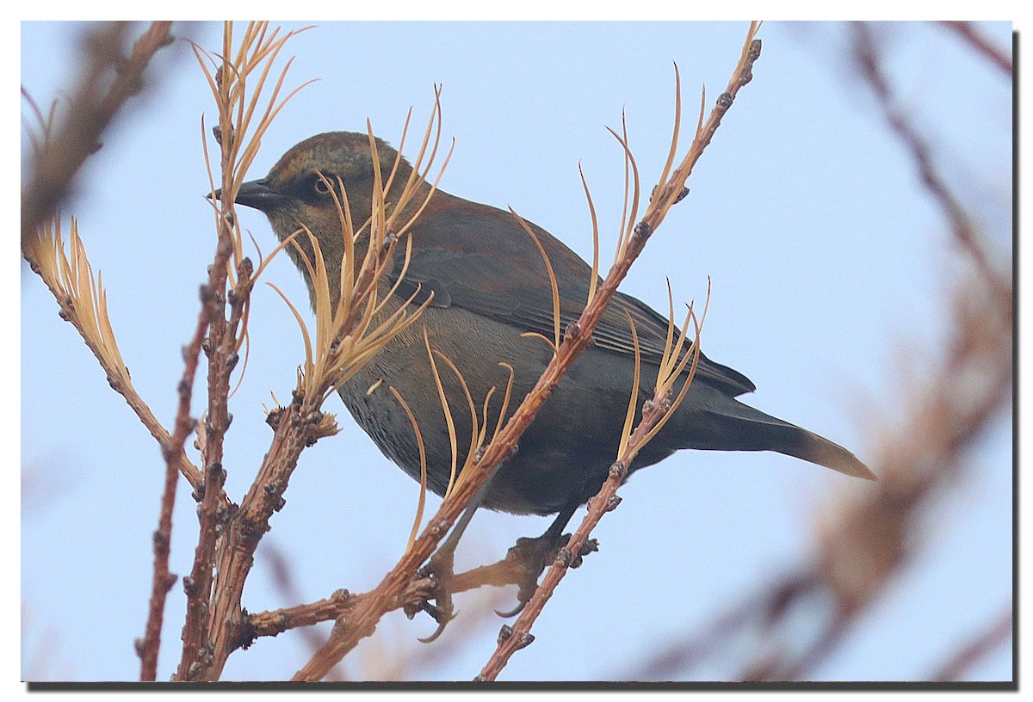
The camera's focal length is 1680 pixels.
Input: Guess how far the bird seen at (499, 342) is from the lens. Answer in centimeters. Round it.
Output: about 51 centimeters
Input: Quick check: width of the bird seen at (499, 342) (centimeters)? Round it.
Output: about 8 centimeters
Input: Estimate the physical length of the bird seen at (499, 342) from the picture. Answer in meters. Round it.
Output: about 0.20 meters
